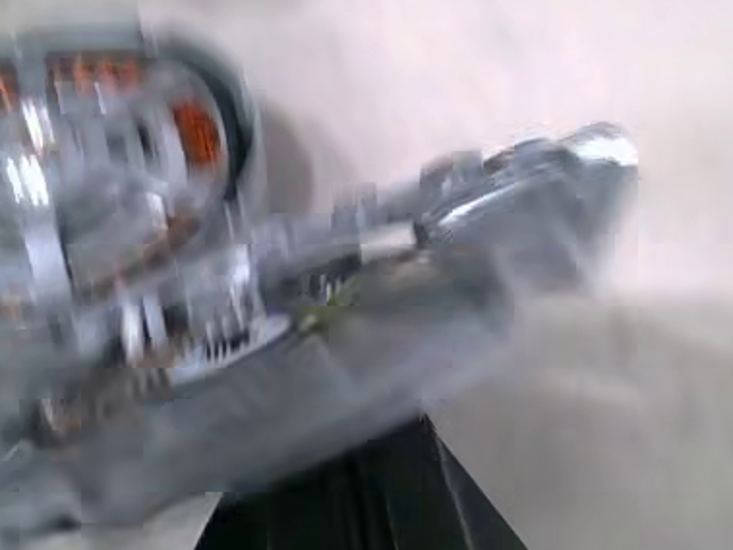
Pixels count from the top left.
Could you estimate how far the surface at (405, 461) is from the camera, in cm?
Measured from the camera, the surface at (405, 461) is 7.0cm away.

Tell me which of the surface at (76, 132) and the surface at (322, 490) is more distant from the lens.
Seen from the camera, of the surface at (76, 132) and the surface at (322, 490) the further one is the surface at (76, 132).

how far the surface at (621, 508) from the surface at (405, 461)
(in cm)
A straight line from the surface at (621, 508) to the surface at (405, 461) would be 7.4cm long.

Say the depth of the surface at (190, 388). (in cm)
From the viewpoint of this photo, the surface at (190, 388) is 7.4cm away.

